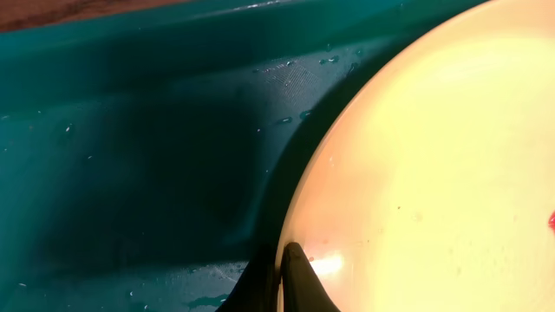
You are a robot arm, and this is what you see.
- sensor-to-tray floor located at (x=130, y=156) distance: 8.6 centimeters.
- larger camera distance the point at (x=422, y=159) or the point at (x=97, y=14): The point at (x=422, y=159).
- measured depth of the yellow-green plate located at (x=434, y=173): 10.3 centimeters.
- depth of the point at (x=305, y=153): 9.4 centimeters.
- the point at (x=92, y=240) depth: 8.9 centimeters.
